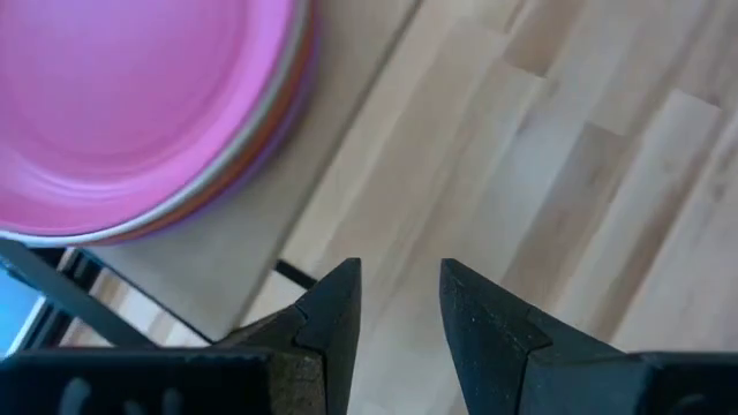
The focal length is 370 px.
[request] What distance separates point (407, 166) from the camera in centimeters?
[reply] 31.4 cm.
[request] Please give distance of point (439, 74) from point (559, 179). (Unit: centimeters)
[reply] 13.1 cm.
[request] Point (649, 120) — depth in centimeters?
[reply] 28.5 cm.
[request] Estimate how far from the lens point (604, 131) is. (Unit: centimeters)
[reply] 29.0 cm.
